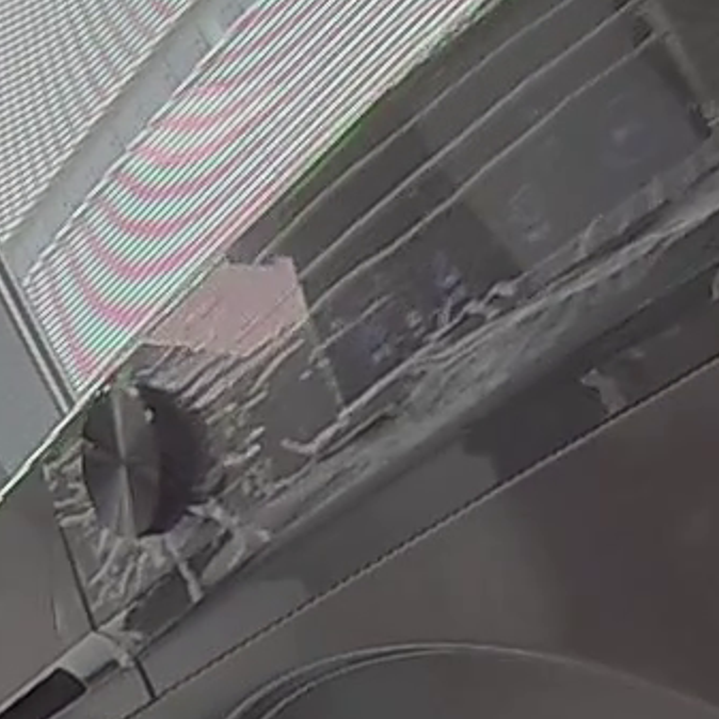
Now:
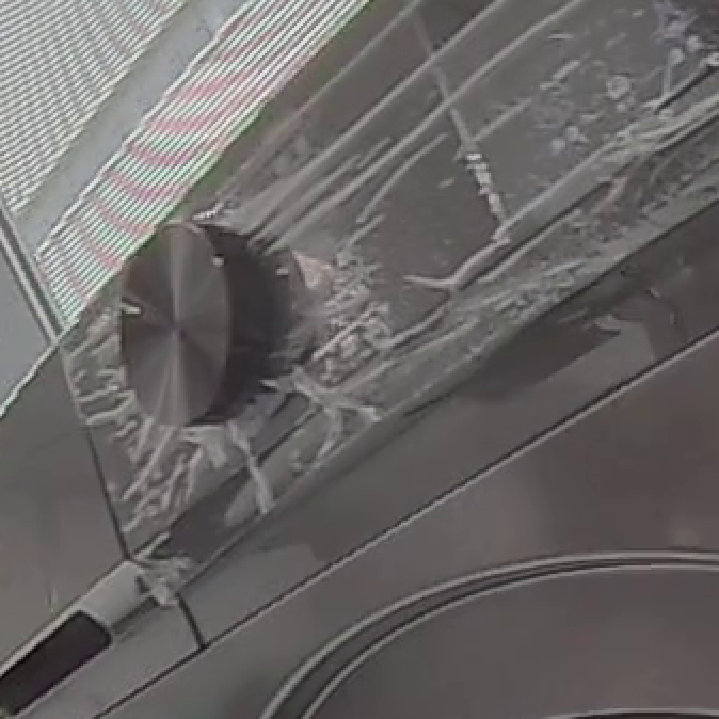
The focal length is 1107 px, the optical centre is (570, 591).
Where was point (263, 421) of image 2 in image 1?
[189, 536]
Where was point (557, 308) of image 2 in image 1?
[384, 470]
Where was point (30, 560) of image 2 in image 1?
[19, 624]
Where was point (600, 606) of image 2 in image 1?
[434, 681]
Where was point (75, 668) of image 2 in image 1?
[57, 711]
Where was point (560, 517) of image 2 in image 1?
[402, 616]
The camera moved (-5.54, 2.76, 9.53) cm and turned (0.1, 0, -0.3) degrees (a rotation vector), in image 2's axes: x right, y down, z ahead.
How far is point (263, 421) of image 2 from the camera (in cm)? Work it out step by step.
In image 1: (189, 536)
Lens distortion: too large to triangulate
Depth ≈ 30.5 cm
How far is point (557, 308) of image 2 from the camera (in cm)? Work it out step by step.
In image 1: (384, 470)
Lens distortion: small
With the camera's turn undone = (384, 470) rotated by (-0.1, 0, 0.3) degrees = (385, 471)
Parallax in x = 385 − 557 = -172 px
Pixels from centre = 385 − 570 = -185 px
Depth = (focal length × move right − pixels from centre × move ahead) ÷ parallax = (1107 × (-5.54) − (-185) × 9.53) ÷ (-172) = (-6132.78 − (-1763.05)) ÷ (-172) = -4369.73 ÷ (-172) = 25.4 cm
